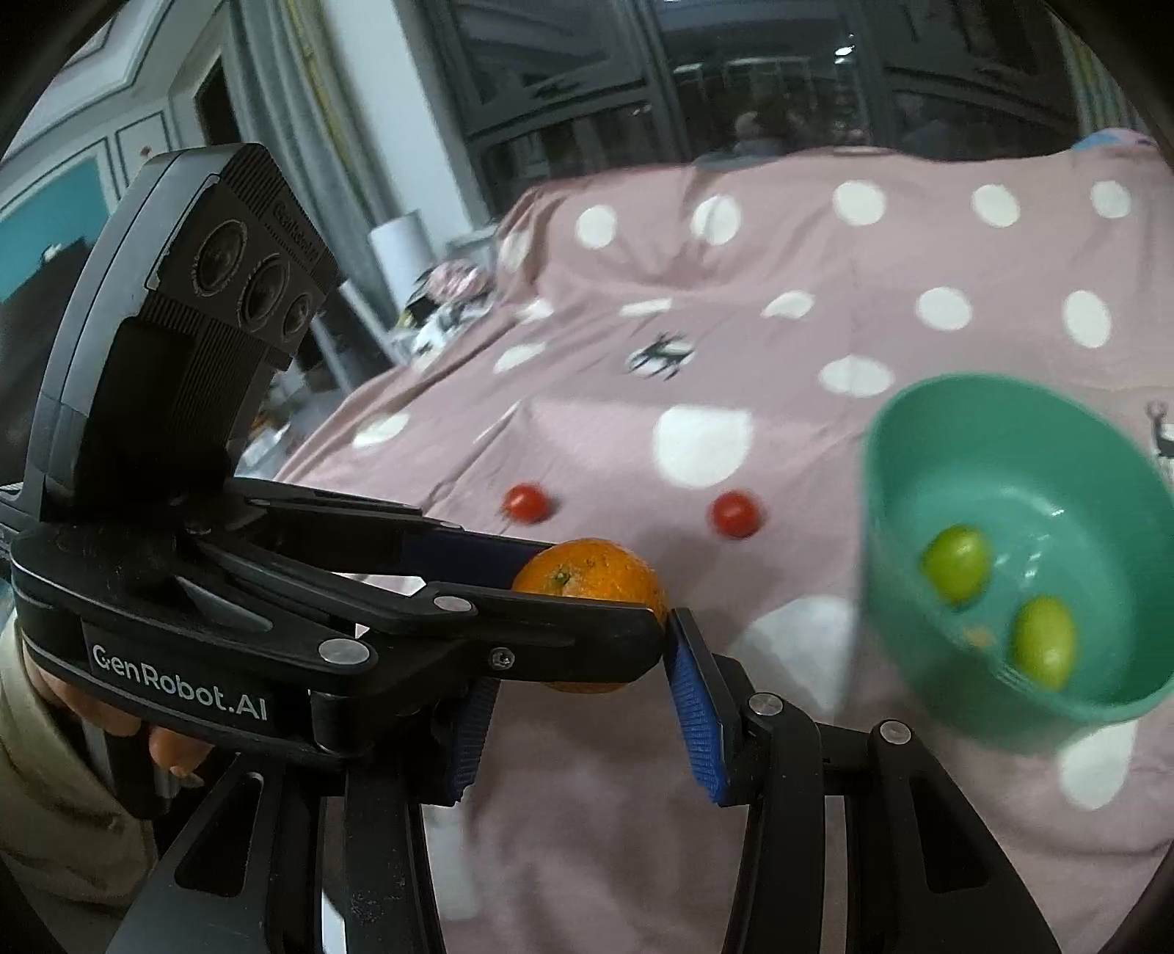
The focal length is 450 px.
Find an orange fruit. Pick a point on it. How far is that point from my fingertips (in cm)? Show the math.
Where the fingertips would meet: at (587, 626), depth ≈ 12.9 cm
Orange fruit: at (577, 568), depth ≈ 11.0 cm
Ahead = object depth - fingertip depth = 11.0 - 12.9 = -1.9 cm
Right of the fingertips ≈ -0.3 cm
Down from the fingertips ≈ -2.0 cm
Straight-line distance = √(ahead² + right² + down²) = √((-1.9)² + (-0.3)² + (-2.0)²) = 2.8 cm
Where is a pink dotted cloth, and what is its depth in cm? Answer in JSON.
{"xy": [690, 336], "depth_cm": 47.1}
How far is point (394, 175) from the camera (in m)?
1.133
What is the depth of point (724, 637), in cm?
19.5
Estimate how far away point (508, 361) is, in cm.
53.4
